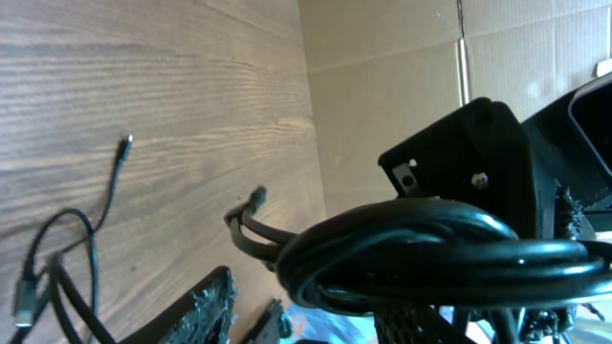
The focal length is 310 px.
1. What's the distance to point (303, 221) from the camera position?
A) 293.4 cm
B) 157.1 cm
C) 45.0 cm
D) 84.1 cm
D
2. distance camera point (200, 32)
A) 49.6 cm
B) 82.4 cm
A
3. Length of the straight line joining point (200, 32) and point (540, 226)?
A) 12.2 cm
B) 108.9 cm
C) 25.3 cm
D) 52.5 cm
D
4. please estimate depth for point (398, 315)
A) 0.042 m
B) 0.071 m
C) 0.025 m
B
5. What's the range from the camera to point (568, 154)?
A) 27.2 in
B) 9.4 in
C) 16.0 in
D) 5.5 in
D
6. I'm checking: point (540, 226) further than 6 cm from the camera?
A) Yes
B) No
A
